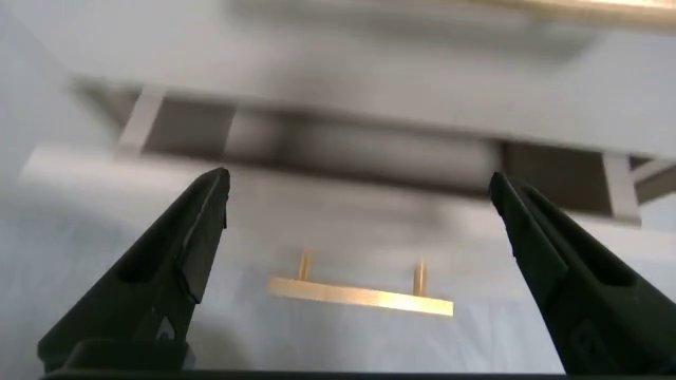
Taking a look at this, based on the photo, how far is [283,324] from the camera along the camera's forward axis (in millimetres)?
690

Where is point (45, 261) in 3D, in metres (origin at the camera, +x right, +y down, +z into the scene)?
(-0.619, 0.151, 0.733)

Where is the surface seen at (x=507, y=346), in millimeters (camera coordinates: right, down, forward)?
(341, 313, 689)

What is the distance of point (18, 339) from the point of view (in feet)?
2.212

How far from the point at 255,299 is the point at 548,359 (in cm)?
59.8

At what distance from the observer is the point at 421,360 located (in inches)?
26.56

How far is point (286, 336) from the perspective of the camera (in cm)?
68.3

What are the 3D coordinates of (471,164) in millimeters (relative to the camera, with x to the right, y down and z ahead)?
(161, -31, 413)

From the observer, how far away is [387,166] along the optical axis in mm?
418

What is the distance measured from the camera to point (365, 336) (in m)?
0.687

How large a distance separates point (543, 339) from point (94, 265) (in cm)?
94.3

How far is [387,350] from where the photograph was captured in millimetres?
679

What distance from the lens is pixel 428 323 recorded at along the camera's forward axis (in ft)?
2.291

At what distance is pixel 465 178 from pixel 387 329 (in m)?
0.409

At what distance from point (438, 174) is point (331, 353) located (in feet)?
1.463

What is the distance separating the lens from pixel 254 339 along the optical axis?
68.0cm
